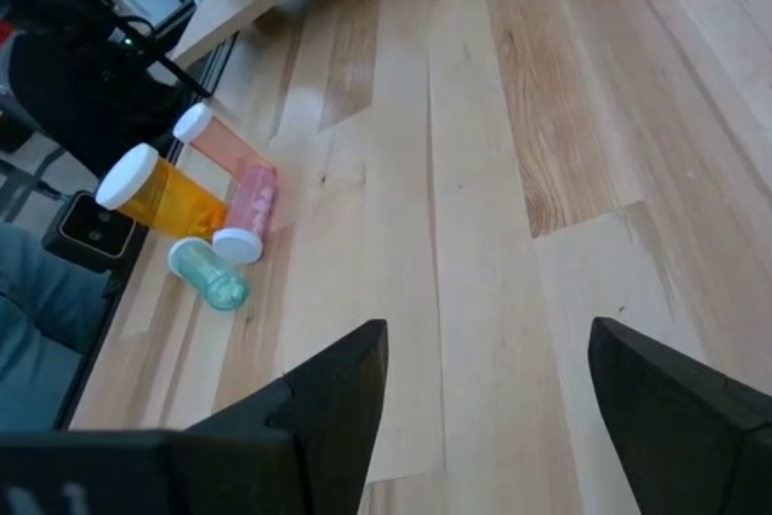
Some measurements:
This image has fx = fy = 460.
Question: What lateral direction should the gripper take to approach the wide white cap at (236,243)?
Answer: Left

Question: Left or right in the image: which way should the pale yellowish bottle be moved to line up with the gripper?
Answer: Right

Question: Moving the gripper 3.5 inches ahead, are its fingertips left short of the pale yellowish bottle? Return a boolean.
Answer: True

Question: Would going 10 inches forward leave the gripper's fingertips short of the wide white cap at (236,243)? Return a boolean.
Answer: False

